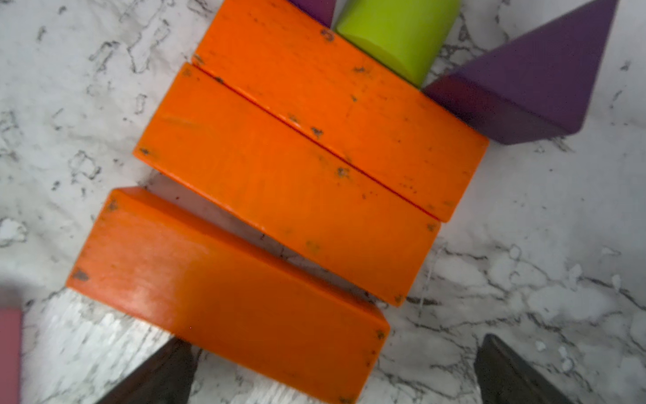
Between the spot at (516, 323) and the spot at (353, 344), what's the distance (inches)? 2.6 in.
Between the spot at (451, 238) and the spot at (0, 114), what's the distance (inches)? 5.9 in.
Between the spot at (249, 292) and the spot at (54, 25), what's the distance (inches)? 3.8 in.
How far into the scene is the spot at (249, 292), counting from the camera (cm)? 8.8 cm.
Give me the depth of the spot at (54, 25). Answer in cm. 9.5 cm.
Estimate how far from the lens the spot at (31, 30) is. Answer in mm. 95 mm.
